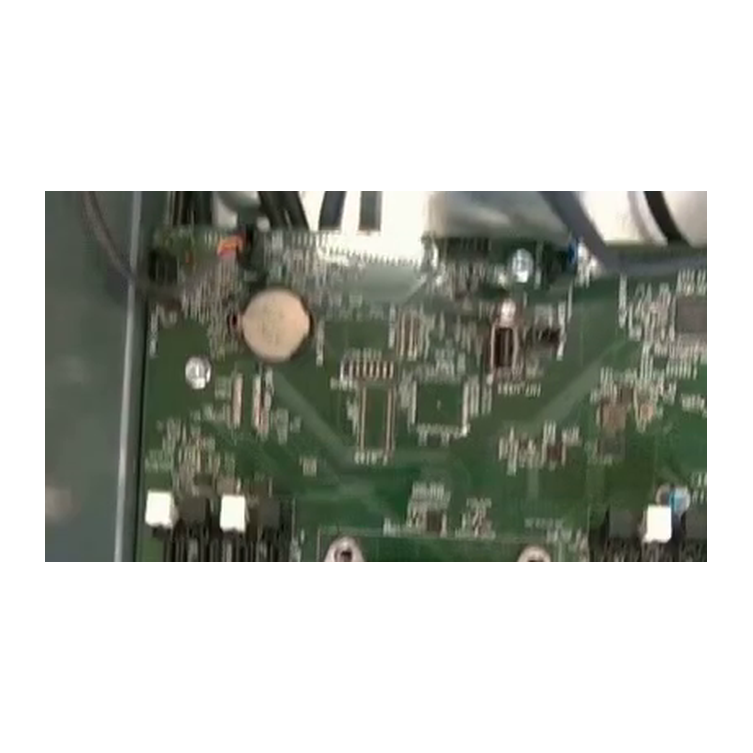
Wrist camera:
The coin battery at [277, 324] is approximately 2.0 centimeters in width.
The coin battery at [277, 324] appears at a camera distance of 18.7 centimeters.
